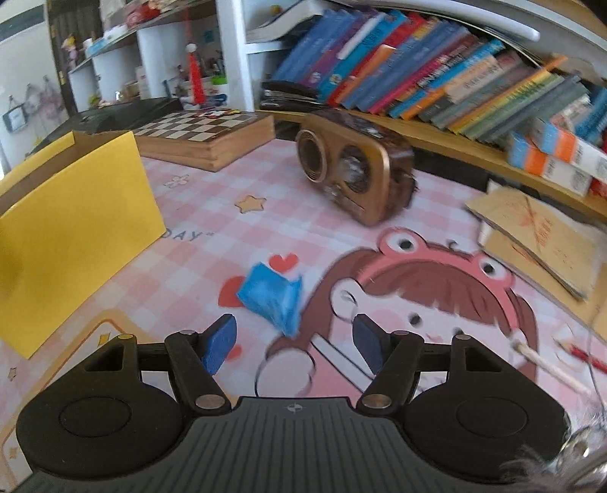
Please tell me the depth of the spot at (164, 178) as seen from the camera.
15.1 in
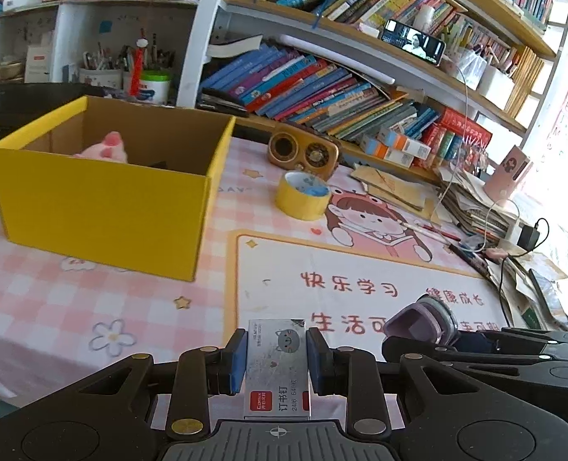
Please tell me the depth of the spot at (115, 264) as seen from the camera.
11.1 in
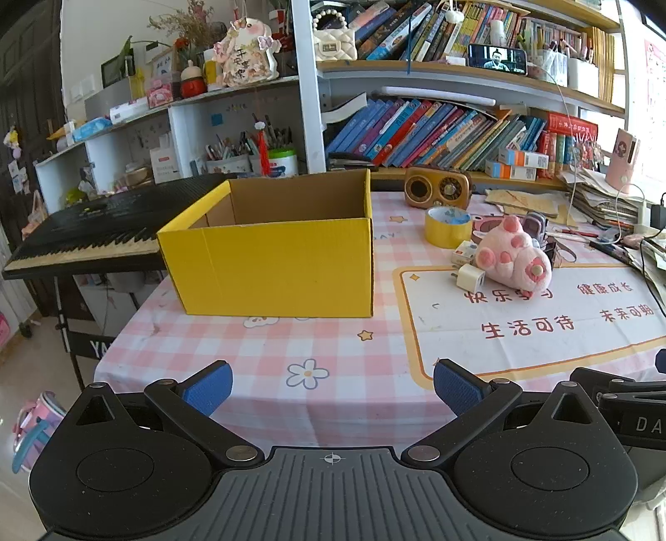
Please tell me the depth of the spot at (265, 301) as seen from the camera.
13.6 in
